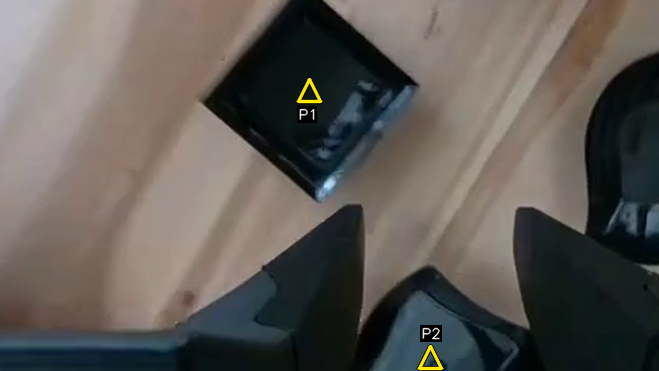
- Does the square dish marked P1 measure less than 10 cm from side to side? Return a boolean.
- true
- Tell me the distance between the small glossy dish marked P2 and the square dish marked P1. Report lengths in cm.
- 11.6 cm
